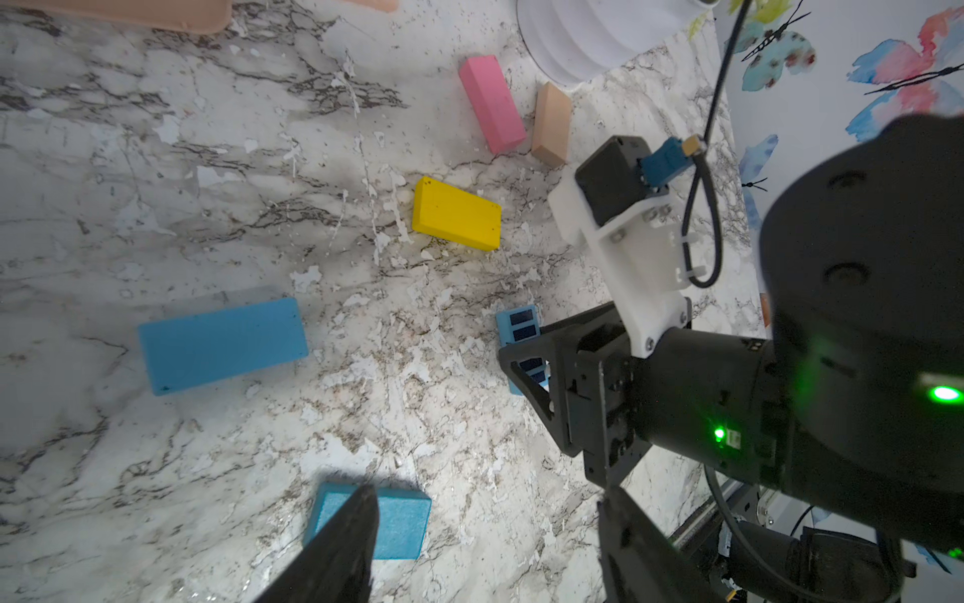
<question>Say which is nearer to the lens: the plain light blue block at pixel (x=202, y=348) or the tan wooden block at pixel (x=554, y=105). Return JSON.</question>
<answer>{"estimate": "plain light blue block"}</answer>
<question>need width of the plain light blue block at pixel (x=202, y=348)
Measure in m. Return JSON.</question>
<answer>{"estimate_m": 0.028}</answer>
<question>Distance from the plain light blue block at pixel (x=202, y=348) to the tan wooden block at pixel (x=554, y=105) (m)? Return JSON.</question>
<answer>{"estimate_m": 0.296}</answer>
